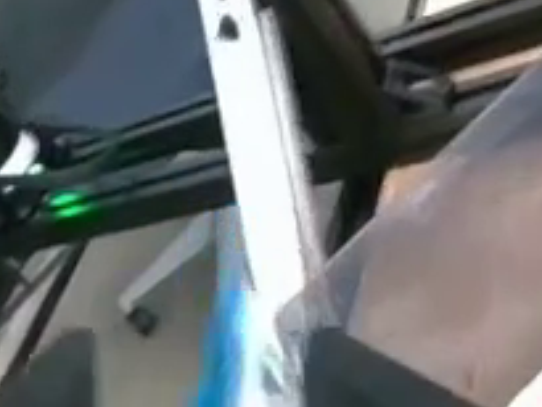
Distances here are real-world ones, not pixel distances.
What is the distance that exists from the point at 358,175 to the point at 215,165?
0.270 feet

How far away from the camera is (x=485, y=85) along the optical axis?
0.355 metres

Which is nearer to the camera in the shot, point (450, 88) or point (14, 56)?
point (450, 88)

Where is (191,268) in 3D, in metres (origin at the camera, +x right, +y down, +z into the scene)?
(-0.183, 0.145, 1.907)

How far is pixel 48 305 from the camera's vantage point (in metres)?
2.152

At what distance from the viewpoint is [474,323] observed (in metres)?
0.289

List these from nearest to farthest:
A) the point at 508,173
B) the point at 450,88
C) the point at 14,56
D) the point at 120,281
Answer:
1. the point at 508,173
2. the point at 450,88
3. the point at 14,56
4. the point at 120,281

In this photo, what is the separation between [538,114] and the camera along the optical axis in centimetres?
24.3

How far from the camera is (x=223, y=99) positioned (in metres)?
0.328

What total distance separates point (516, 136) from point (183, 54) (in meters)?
1.132

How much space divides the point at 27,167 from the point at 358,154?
0.740 feet

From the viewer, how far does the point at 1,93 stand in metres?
0.473

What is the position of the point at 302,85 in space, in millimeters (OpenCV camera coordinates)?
(11, -46, 344)

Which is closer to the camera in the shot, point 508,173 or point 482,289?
point 508,173

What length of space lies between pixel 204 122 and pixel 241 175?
0.142 m

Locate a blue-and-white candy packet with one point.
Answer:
[226, 376]

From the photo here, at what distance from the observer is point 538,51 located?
1.192ft

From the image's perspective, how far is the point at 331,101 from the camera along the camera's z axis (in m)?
0.347
